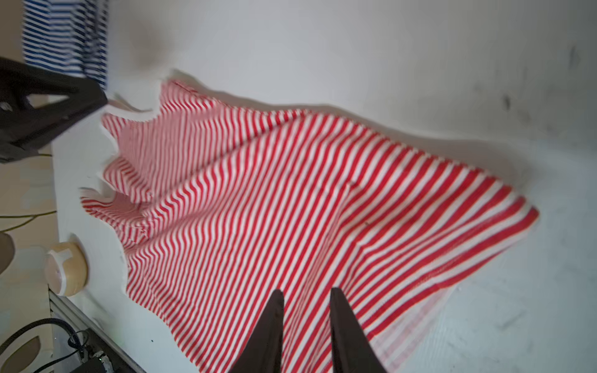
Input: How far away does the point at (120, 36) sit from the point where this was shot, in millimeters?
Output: It's about 317 millimeters away.
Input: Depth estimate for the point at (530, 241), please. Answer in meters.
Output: The point at (530, 241) sits about 0.145 meters away.
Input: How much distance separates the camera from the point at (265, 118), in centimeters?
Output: About 22.1 centimeters from the camera.
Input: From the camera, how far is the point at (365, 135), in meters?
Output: It's 0.182 meters away.
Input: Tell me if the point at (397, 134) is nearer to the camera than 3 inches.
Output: No.
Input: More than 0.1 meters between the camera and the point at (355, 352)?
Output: No.
